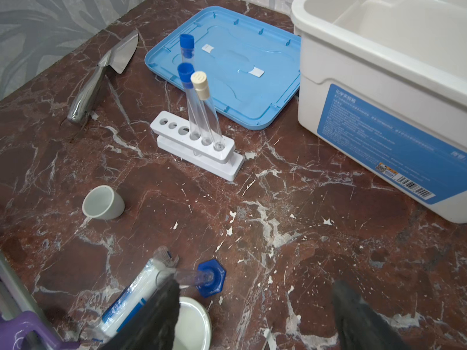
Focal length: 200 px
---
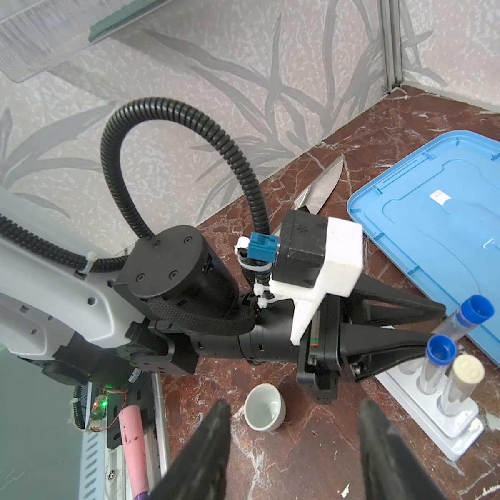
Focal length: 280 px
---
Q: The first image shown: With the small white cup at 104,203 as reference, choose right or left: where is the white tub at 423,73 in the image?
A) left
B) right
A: B
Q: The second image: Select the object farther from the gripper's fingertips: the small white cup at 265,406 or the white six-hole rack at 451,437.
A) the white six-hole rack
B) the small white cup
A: B
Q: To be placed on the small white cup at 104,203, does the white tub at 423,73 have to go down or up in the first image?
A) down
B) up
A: A
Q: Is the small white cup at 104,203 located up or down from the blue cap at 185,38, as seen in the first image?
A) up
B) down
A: B
